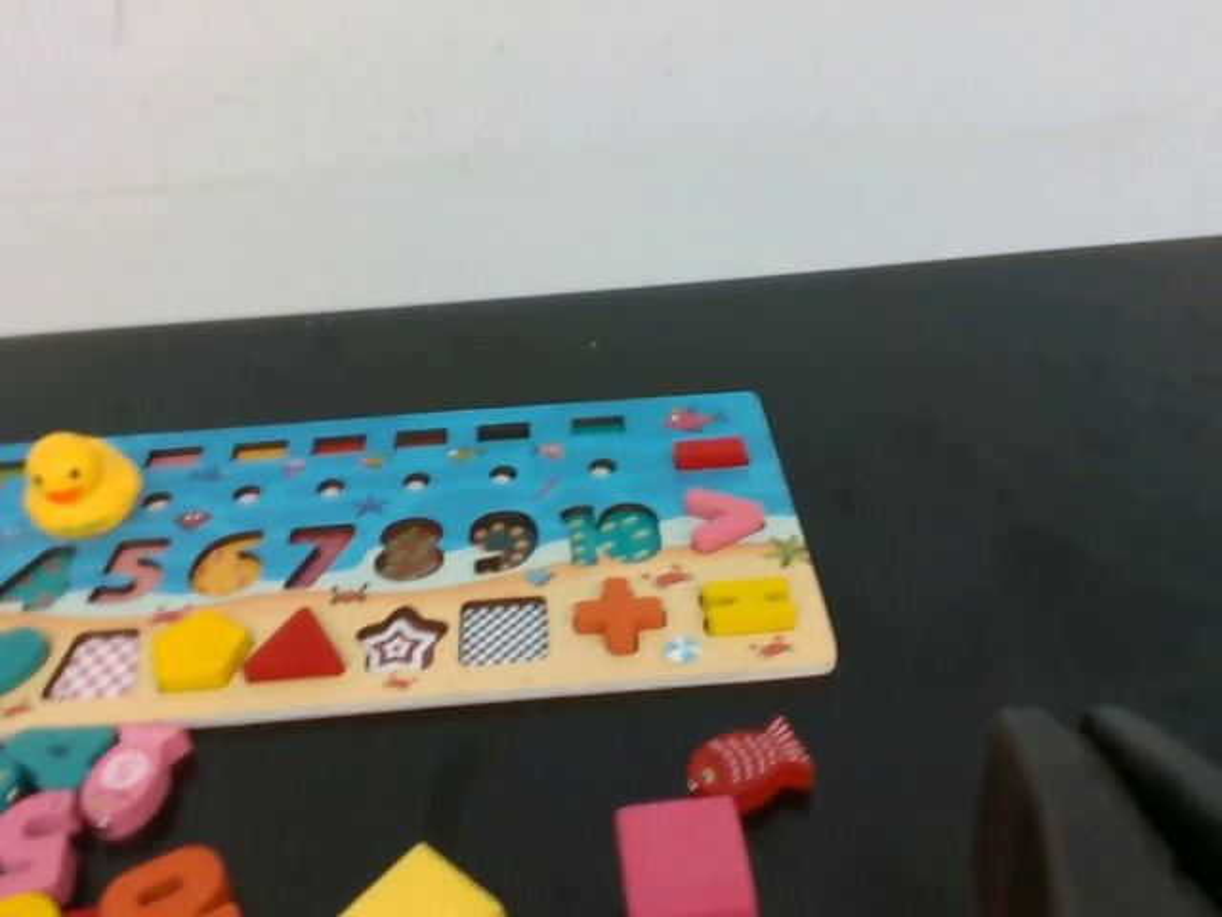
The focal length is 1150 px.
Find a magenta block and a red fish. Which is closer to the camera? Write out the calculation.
Magenta block: at (686, 856), depth ≈ 33.4 cm
Red fish: at (749, 763), depth ≈ 39.2 cm
Comparison: 33.4 < 39.2
Answer: magenta block
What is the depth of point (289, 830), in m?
0.392
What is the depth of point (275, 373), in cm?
62.1
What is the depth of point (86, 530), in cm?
50.6
